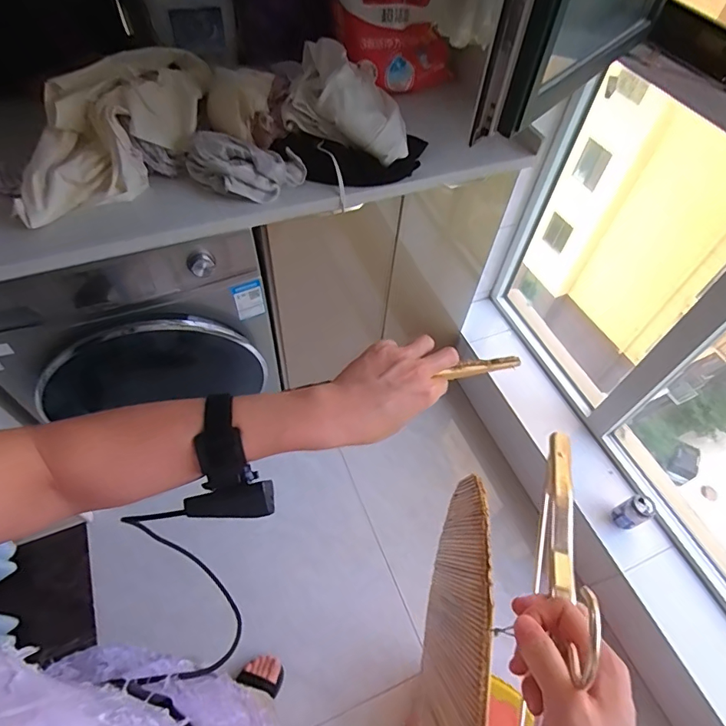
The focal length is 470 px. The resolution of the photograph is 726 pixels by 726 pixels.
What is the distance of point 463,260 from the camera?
1.704 m

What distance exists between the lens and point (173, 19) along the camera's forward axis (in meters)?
0.967

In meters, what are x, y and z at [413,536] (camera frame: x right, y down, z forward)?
(0.159, 0.548, 1.477)

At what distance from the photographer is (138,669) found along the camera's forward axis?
0.403 m

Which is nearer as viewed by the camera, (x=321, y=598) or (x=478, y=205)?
(x=321, y=598)

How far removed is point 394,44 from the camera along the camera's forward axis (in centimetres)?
104.7

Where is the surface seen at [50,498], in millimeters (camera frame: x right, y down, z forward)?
(-228, 99, 340)

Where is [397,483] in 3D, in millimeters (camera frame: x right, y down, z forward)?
(122, 418, 1623)

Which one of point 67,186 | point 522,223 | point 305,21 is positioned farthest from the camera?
point 522,223

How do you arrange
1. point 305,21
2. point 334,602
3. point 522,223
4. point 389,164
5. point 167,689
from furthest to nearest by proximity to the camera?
1. point 522,223
2. point 334,602
3. point 305,21
4. point 389,164
5. point 167,689

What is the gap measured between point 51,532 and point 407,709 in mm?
1091

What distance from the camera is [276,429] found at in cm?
37.8

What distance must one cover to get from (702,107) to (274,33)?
938 mm

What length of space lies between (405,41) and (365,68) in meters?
0.144

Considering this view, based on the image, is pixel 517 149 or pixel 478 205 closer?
pixel 517 149

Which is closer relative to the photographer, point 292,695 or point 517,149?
point 517,149

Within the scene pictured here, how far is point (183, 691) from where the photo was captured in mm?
383

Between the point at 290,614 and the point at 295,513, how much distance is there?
0.260 m

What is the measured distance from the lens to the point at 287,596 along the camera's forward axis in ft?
4.174

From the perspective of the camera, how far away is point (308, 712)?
1169 mm

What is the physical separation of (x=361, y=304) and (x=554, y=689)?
0.985 metres

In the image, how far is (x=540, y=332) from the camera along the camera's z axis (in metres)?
1.621

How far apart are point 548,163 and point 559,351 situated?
626 mm
